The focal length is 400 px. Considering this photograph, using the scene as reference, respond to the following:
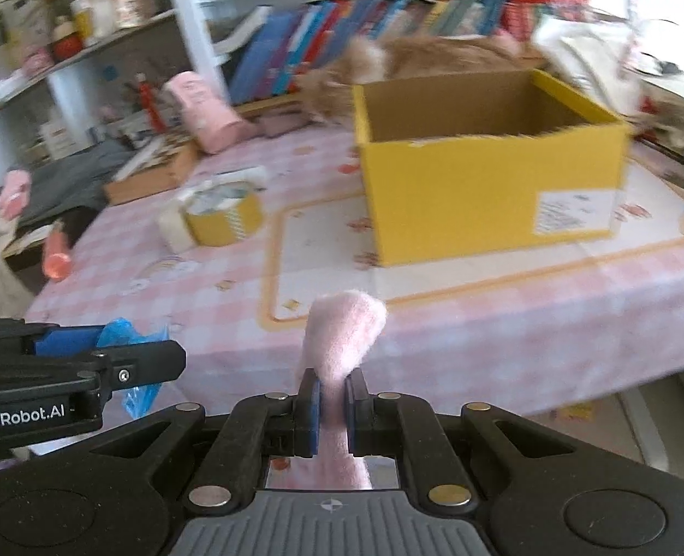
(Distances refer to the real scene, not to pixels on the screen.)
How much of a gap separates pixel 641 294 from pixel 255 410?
348 mm

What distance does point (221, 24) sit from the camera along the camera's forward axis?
0.861 meters

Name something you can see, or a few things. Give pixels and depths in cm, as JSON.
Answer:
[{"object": "soft pink fleece cloth", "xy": [342, 337], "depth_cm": 13.2}]

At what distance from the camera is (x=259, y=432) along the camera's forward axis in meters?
0.077

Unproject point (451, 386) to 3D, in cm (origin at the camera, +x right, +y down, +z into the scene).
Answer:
(9.9, 9.7, 34.9)

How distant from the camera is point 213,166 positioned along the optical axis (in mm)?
669

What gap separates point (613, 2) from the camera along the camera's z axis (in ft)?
2.086

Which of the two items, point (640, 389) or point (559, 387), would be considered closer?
point (559, 387)

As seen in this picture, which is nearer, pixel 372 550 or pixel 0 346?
pixel 372 550

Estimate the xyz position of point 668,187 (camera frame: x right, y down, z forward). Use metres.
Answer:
(0.415, -0.114, 0.384)

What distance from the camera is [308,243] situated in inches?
16.57

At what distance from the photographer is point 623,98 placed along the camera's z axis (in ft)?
1.650

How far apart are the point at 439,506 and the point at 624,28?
3.120ft

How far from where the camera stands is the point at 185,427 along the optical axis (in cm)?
7.6

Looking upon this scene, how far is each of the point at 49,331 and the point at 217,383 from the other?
206mm

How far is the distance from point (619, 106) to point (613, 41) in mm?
189

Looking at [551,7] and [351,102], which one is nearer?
[351,102]

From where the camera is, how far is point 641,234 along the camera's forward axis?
33.2cm
